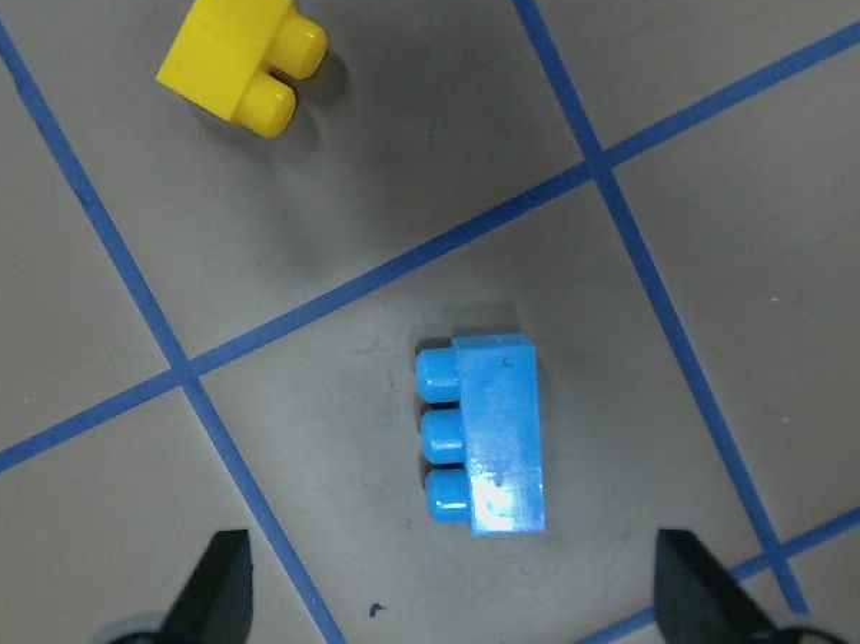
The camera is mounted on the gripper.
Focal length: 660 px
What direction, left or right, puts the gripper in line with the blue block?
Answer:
Relative to the gripper, the blue block is on the right.
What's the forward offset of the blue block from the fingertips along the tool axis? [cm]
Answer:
For the fingertips to be even with the blue block, the arm must advance 16.3 cm.
